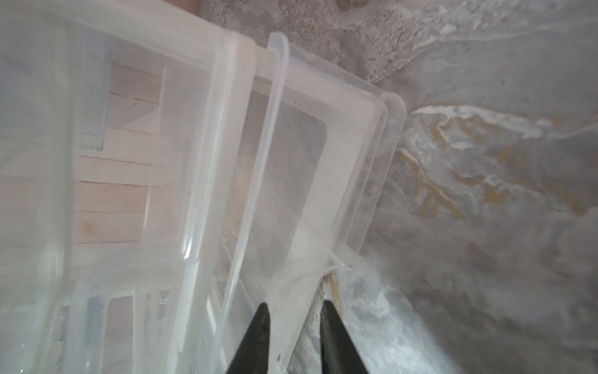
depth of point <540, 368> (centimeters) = 7
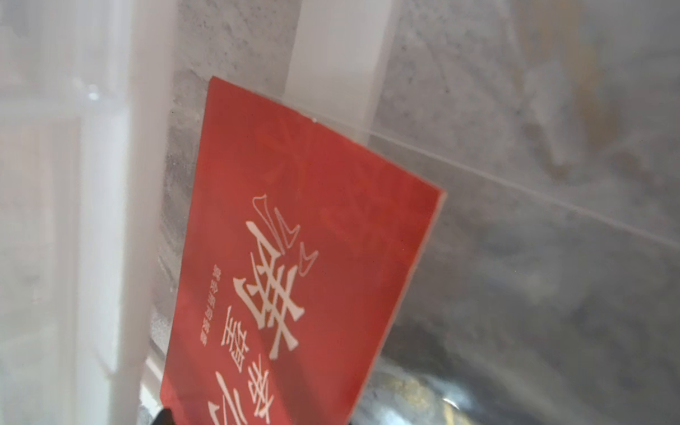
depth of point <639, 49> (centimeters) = 8
